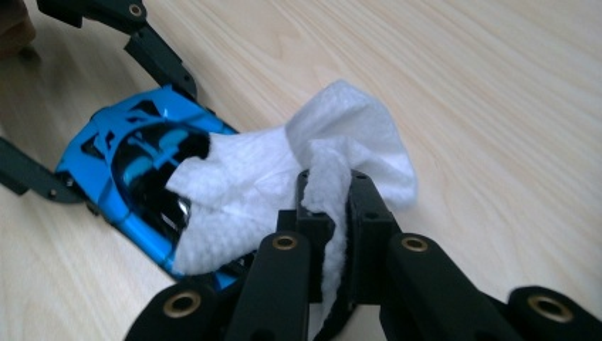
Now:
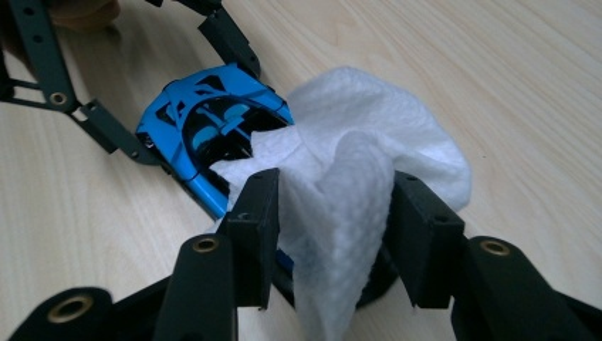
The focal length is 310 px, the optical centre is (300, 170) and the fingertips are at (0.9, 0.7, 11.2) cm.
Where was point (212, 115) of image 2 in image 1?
[145, 145]
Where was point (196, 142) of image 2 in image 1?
[128, 177]
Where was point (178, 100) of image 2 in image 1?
[107, 129]
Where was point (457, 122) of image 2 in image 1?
[407, 130]
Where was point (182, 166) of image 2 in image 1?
[112, 206]
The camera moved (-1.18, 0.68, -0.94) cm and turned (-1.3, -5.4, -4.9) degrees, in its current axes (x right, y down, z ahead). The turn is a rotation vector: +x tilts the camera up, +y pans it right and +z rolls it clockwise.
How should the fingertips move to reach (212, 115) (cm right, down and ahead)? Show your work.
Match in image 1: (145, 145)
Lens distortion: small
Without the rotation = (145, 145) rotated by (1.3, 5.4, 4.9) degrees = (182, 128)
Parallax in x = 182 - 212 = -30 px
Pixels from centre = 182 - 300 = -118 px
Depth = (focal length · move right - pixels from centre · move ahead) / parallax = (310 · (-1.18) - (-118) · (-0.94)) / (-30) = (-365.8 - 110.92) / (-30) = -476.72 / (-30) = 15.9 cm
Right of the camera = (x - centre x) · depth / focal length = (212 - 300) · 15.9 / 310 = -4.5 cm
Down from the camera = (y - centre y) · depth / focal length = (115 - 170) · 15.9 / 310 = -2.8 cm
From the fingertips = (right, down, depth) - fingertips = (-4.5, -2.8, 15.9) - (0.9, 0.7, 11.2) = (-5.4, -3.5, 4.7) cm
Is that point where the fingertips would close? no
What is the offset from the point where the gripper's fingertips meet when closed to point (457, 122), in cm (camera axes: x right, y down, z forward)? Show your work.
Match in image 1: (407, 130)
Lens distortion: small, but the point shifts too little to triangulate reliably
Estimated depth ≈ 17.4 cm
Right of the camera = (x - centre x) · depth / focal length = (457 - 300) · 17.4 / 310 = 8.8 cm
Down from the camera = (y - centre y) · depth / focal length = (122 - 170) · 17.4 / 310 = -2.7 cm
From the fingertips = (right, down, depth) - fingertips = (8.8, -2.7, 17.4) - (0.9, 0.7, 11.2) = (7.9, -3.4, 6.2) cm
Is that point where the fingertips would close? no
